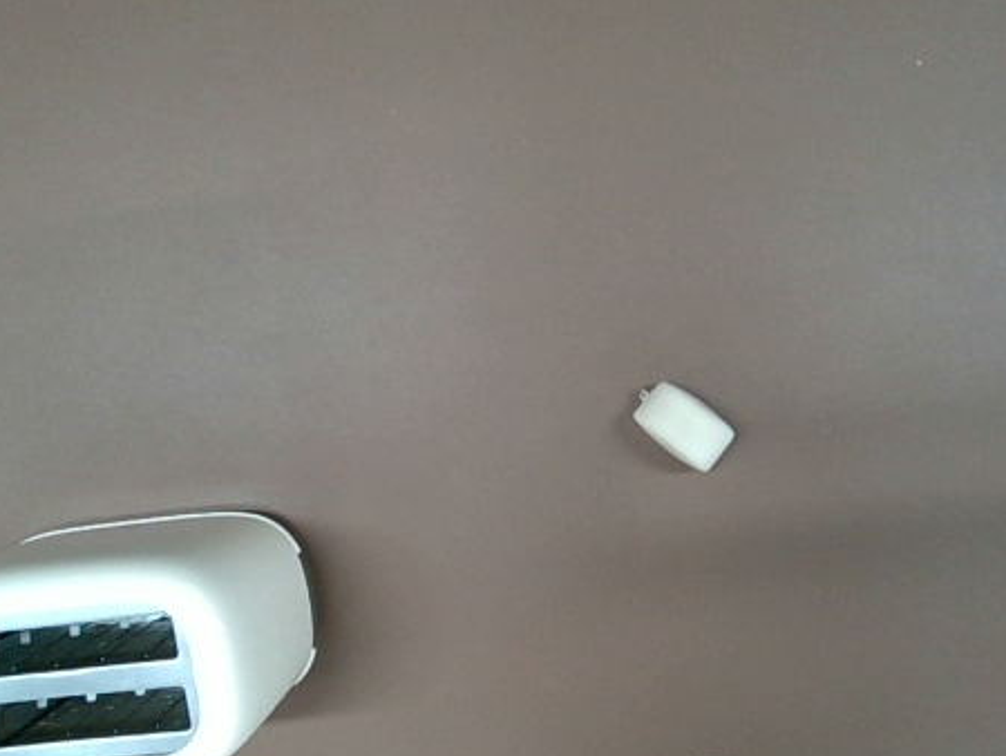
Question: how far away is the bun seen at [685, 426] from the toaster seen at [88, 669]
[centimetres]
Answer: Roughly 38.3 centimeters.

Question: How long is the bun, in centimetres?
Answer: Roughly 6.7 centimeters.

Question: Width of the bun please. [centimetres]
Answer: Roughly 4.0 centimeters.

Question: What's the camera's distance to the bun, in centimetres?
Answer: Roughly 56.0 centimeters.

